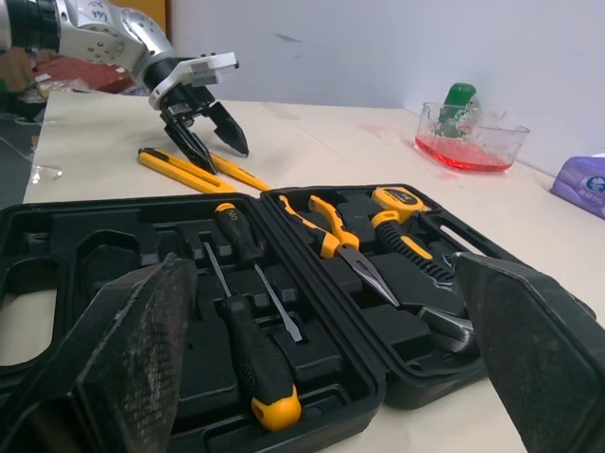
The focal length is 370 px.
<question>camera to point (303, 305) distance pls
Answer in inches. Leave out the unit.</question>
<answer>9.4</answer>
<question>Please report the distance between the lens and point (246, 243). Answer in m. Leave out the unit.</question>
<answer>0.277</answer>
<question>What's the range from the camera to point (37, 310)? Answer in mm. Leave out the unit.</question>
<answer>221</answer>
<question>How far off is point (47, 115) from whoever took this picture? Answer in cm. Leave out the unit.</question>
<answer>49.0</answer>
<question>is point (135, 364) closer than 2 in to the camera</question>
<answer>No.</answer>
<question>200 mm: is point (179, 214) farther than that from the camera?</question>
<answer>Yes.</answer>
